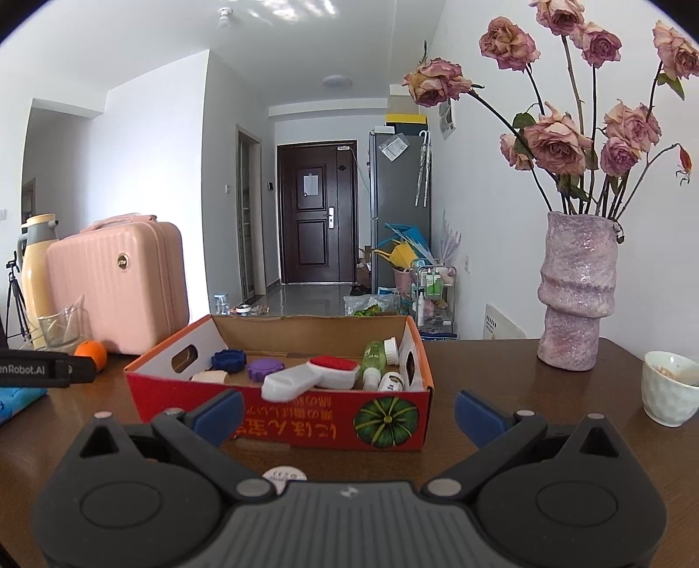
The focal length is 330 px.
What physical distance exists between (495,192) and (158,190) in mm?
2719

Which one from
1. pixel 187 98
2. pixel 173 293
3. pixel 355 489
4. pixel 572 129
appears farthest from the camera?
pixel 187 98

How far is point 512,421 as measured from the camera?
89 mm

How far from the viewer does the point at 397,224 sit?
8.784 feet

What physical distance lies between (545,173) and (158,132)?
3057mm

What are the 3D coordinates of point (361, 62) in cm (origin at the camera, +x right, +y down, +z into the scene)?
(11.1, -265.0, 264.4)

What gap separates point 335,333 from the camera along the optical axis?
1.640 ft

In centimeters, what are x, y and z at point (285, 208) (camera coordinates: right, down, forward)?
(-96.0, -158.1, 457.3)

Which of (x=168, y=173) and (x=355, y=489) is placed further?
(x=168, y=173)

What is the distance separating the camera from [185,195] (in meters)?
2.44

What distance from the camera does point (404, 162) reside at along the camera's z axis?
8.911 ft

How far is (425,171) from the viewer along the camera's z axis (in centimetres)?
271.8

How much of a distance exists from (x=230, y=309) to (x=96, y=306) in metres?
2.65

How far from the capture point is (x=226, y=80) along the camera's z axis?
249.4 centimetres

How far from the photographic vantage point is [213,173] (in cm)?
264.6

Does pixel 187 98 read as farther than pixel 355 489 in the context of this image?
Yes

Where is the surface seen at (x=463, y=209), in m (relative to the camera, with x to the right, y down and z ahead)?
(0.670, -0.627, 1.781)

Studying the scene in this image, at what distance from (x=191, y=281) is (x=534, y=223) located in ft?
8.81

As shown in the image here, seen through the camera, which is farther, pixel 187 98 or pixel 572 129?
pixel 187 98

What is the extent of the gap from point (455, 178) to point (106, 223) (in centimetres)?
197.4

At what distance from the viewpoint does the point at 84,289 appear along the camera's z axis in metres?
0.45

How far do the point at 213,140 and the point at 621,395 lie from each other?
3.27m

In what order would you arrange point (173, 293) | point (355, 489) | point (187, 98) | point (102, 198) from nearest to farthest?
point (355, 489), point (173, 293), point (187, 98), point (102, 198)
